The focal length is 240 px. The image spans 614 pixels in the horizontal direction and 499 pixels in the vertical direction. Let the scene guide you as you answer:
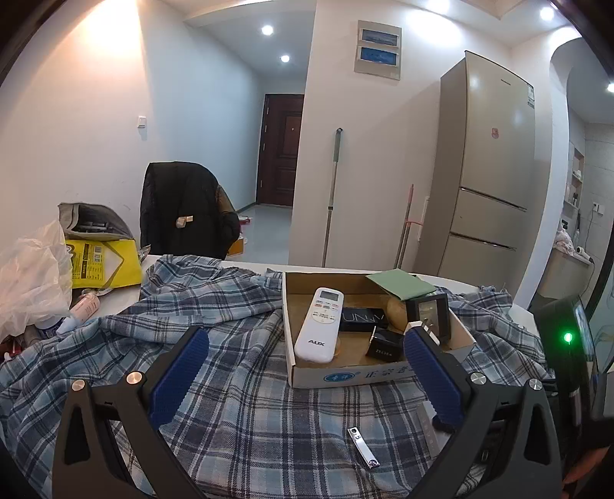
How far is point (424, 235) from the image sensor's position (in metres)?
1.489

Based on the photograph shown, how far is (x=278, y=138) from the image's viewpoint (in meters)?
3.830

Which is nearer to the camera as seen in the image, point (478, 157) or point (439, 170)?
point (478, 157)

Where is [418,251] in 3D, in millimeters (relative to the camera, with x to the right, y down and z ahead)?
(803, -52, 1557)

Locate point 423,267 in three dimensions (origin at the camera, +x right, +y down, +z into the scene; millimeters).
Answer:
(776, 56, 1428)

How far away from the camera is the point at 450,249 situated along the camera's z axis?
1100 millimetres

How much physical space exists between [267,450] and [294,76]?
4457 millimetres

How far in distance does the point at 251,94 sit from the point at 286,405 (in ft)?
13.488

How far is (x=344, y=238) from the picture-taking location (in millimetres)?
1651

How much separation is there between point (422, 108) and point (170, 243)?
1.866 metres

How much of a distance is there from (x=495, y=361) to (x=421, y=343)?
301 mm

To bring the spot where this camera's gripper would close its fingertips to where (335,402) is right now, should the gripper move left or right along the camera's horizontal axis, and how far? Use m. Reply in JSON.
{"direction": "right", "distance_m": 0.029}

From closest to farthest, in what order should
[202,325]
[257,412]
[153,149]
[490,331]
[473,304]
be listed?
[257,412] → [202,325] → [490,331] → [473,304] → [153,149]

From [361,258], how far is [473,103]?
1285mm

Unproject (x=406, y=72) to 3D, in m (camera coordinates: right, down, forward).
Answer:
(0.690, -1.288, 1.137)

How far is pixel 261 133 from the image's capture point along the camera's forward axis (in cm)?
384.6

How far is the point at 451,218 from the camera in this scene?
1.073m

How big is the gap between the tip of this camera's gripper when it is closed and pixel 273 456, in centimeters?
13.1

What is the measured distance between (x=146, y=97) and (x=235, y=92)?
1.713 meters

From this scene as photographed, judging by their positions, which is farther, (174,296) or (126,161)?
(126,161)

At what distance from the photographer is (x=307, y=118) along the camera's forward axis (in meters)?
1.396

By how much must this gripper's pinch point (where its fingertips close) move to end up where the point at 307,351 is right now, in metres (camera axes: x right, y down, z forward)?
(0.001, 0.055, 0.087)

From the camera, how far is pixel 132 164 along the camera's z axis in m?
1.344

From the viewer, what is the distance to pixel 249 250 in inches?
94.45

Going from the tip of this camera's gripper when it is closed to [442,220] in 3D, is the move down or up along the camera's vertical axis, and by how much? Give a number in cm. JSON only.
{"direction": "up", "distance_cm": 25.6}

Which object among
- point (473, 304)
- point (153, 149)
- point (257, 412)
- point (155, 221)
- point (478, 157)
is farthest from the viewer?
point (153, 149)

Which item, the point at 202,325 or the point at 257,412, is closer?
the point at 257,412
